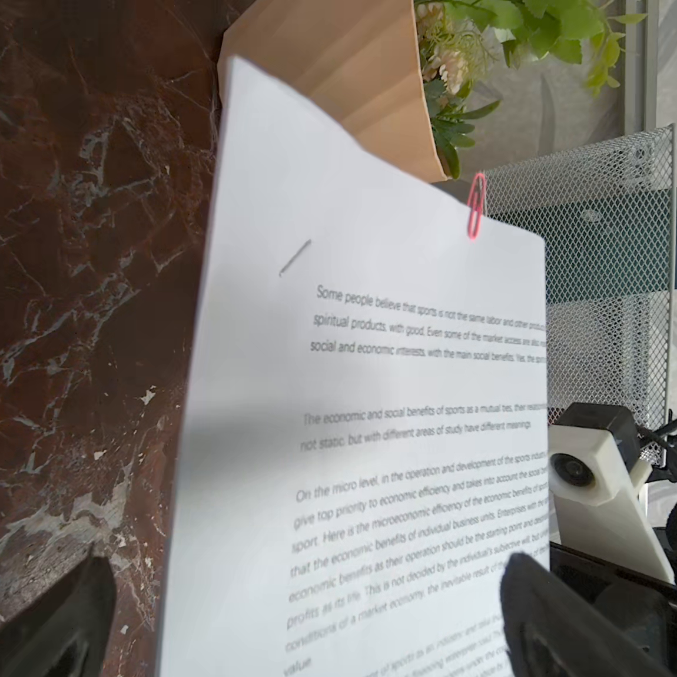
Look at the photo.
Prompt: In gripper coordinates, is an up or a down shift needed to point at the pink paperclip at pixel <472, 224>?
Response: up

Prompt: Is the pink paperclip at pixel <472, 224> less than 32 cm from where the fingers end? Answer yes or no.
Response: yes

